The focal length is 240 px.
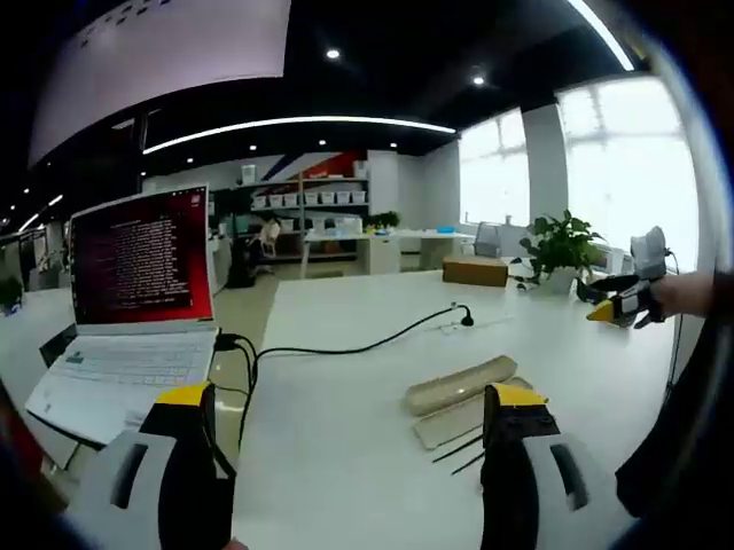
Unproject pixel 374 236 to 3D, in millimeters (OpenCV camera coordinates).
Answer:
(204, -521, 3080)

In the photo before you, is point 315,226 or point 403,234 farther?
point 315,226

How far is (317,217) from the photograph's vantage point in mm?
5573

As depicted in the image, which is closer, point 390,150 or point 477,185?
point 477,185

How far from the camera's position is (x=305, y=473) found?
22.3cm

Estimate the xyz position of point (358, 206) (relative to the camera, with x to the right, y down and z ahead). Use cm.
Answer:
(-0.4, -168.1, 562.3)

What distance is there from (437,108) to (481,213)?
2.065m

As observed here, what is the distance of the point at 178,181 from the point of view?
4.611 m

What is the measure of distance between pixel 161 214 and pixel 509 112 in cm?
424.7

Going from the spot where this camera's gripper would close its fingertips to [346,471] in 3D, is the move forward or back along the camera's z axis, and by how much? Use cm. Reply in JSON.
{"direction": "forward", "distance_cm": 10.6}

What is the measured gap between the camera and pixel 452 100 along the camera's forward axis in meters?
2.967

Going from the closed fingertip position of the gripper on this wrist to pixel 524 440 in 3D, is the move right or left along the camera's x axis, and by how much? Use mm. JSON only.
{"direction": "right", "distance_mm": 60}

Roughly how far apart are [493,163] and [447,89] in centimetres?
142.6

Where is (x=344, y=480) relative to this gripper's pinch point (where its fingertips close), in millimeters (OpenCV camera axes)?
(-14, 196, 92)

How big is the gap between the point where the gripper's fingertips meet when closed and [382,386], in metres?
0.316

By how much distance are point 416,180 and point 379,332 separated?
596.5cm

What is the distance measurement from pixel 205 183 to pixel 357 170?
5794mm

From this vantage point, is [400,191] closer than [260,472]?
No

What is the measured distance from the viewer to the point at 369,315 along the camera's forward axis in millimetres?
706

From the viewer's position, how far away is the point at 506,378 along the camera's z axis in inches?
14.56

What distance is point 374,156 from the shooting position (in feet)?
18.207

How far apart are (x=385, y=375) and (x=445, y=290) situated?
57.6 cm

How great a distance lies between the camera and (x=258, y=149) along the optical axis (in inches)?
205.37

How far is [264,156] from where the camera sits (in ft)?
17.738

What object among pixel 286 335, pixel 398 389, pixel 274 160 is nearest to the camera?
pixel 398 389

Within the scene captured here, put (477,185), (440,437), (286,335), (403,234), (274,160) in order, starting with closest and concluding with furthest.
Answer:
(440,437)
(286,335)
(403,234)
(477,185)
(274,160)

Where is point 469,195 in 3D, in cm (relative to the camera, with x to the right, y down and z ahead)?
(211.0, -155.5, 407.5)
